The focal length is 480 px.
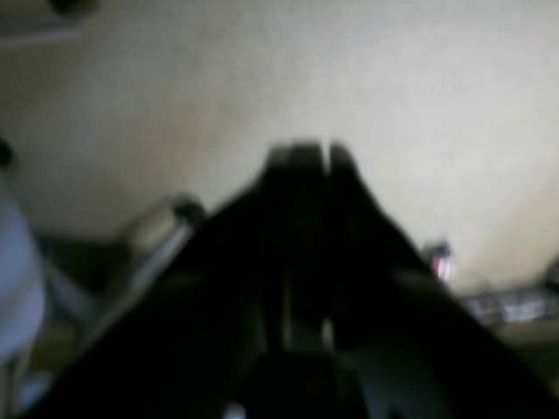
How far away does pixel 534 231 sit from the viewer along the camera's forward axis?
4.470 feet

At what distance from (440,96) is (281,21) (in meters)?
0.375

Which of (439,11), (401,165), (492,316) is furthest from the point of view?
(492,316)

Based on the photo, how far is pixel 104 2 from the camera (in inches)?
31.84

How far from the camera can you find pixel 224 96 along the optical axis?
0.961 m

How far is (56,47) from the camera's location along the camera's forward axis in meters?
0.869

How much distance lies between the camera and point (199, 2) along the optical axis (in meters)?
0.819

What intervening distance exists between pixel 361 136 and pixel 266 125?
0.215m

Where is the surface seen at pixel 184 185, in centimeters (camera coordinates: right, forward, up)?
(-22.1, 114.9, 5.6)

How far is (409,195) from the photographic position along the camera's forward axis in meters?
1.218

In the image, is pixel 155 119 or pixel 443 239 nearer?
pixel 155 119

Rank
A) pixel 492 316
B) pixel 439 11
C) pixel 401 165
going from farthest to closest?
1. pixel 492 316
2. pixel 401 165
3. pixel 439 11

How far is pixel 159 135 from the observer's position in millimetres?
1028

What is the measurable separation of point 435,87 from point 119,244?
0.884 meters

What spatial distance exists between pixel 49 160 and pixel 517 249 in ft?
4.238

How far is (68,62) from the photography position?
2.921 feet

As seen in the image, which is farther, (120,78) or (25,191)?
(25,191)

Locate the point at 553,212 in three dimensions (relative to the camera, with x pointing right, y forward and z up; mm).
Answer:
(772, 1298, -9)

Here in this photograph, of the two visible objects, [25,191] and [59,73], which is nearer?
[59,73]

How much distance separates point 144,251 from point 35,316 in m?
0.725

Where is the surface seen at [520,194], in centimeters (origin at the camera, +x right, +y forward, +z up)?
(64.6, 124.0, 3.8)

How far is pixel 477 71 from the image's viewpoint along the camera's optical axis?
950 mm

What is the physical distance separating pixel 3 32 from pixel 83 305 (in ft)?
2.435
